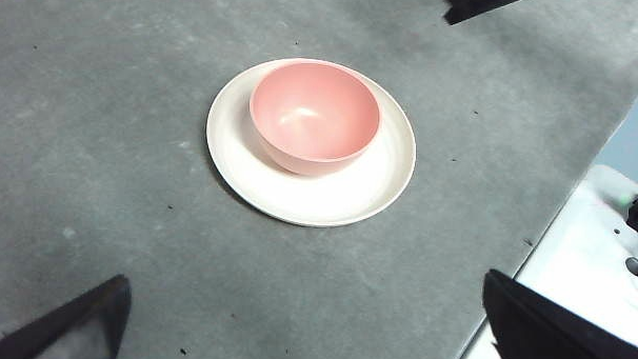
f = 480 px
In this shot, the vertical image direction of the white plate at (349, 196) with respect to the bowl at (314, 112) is down.
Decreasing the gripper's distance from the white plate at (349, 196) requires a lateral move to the right.
